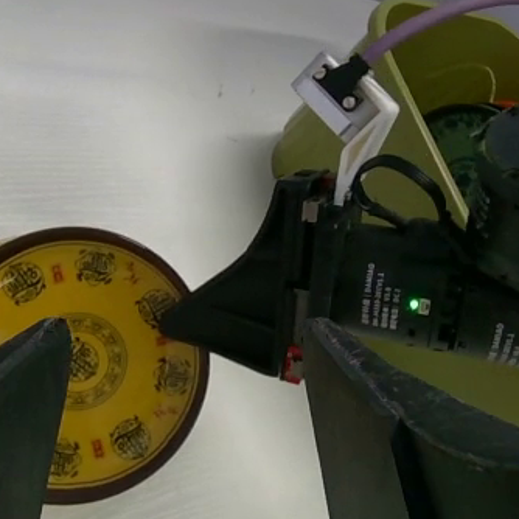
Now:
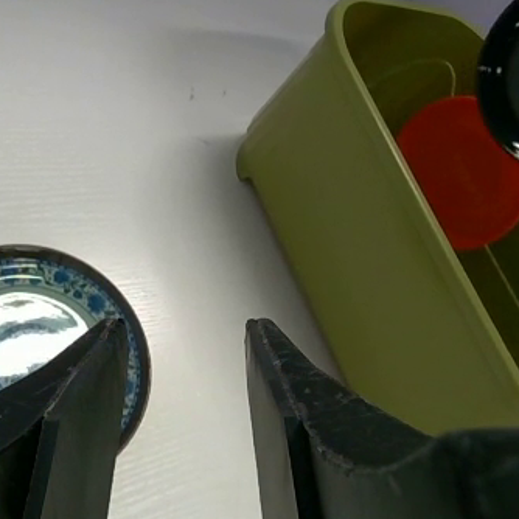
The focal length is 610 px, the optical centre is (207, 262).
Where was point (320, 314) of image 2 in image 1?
hidden
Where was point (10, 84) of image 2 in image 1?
[44, 74]
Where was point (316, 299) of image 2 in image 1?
hidden
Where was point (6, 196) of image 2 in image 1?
[37, 187]
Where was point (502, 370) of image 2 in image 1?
out of view
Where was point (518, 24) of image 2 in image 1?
moved
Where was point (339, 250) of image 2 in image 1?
hidden
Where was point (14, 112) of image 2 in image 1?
[48, 102]
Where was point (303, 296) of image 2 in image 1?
hidden
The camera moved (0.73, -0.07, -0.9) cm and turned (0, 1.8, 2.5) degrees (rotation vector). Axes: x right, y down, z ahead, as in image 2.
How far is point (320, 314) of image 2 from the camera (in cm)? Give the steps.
Match in image 1: hidden, so can't triangulate
Depth ≈ 53.5 cm
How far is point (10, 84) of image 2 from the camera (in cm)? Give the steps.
Match in image 1: (44, 74)
Lens distortion: small
With the camera's turn undone = (44, 74) rotated by (0, -1.8, -2.5) degrees = (15, 80)
Parallax in x = 15 − 10 = 5 px, too small to triangulate
Depth ≈ 47.0 cm
